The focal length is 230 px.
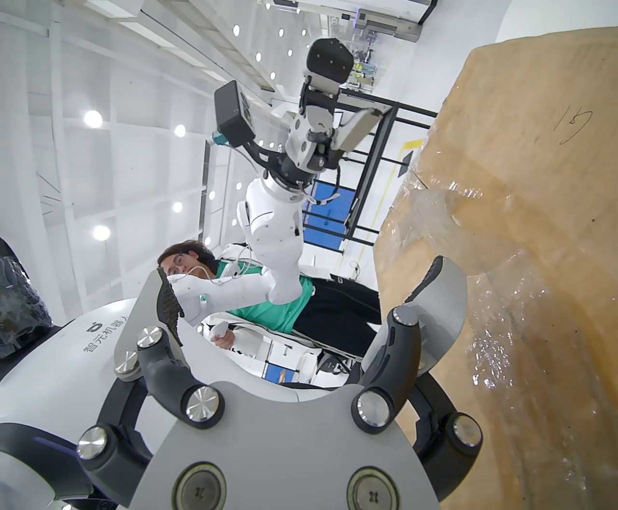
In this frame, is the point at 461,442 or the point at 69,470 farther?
the point at 69,470

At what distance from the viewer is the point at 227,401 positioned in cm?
6.2

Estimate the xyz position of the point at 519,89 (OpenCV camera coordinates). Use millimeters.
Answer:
(140, -101, 126)

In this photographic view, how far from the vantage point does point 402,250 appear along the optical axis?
0.802ft

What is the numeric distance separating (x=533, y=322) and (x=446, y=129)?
198mm

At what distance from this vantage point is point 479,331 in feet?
0.396

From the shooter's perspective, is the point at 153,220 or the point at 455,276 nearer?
the point at 455,276

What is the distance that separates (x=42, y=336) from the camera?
1.270 feet

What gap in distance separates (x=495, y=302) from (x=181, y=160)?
489.9 cm

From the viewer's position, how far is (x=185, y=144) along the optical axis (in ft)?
13.668

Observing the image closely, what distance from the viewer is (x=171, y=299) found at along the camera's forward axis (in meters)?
0.106

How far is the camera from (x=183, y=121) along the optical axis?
3984 mm

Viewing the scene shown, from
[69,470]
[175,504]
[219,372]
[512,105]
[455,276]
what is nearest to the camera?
[175,504]

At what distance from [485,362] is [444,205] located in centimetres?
12.4

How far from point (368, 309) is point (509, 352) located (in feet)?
4.253

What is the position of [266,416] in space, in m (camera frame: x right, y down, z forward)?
(-0.007, 0.042, 0.058)

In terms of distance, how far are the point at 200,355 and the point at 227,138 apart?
0.343 meters

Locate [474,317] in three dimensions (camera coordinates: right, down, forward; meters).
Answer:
(0.103, 0.039, 0.127)

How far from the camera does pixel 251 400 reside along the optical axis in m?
0.062

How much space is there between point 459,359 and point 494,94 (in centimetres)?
18.4

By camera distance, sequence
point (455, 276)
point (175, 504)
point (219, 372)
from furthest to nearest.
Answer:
1. point (219, 372)
2. point (455, 276)
3. point (175, 504)

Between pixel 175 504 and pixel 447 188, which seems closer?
pixel 175 504

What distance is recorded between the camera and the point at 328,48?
0.253 meters
